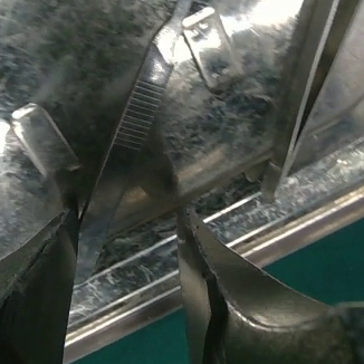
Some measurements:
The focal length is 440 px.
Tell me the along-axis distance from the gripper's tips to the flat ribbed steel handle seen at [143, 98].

0.02m

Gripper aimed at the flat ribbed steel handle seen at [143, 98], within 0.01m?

No

